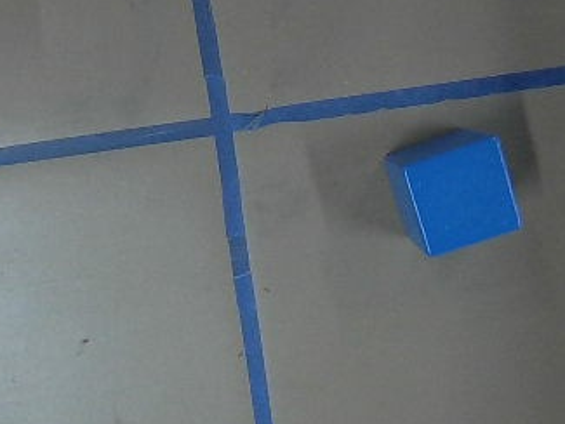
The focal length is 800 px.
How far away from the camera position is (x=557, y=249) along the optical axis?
45.9cm

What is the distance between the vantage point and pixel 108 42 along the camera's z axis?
425mm

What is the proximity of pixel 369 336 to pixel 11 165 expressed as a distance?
0.221 m

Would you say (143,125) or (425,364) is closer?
(143,125)

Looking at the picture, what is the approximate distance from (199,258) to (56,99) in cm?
11.5

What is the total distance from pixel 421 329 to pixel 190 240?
0.465ft

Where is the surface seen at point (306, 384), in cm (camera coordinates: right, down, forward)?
(1.4, 10.0, 46.4)

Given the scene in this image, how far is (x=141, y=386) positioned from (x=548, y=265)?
0.795 ft

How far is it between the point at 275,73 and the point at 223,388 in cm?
18.1

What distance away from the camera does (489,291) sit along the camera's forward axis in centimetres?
46.1

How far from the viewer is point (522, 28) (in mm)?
437

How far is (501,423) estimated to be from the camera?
0.476m

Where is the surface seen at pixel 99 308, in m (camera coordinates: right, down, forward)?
(-0.103, 0.054, 0.449)

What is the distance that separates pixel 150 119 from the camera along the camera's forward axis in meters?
0.433

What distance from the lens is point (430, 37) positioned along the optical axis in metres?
0.435

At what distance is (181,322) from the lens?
45.3 centimetres

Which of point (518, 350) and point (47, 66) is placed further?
point (518, 350)

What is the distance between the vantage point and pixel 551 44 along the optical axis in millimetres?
439

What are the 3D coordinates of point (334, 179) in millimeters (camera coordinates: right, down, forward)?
(29, -18, 444)

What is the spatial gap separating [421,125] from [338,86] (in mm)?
51

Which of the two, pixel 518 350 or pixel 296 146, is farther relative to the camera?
pixel 518 350
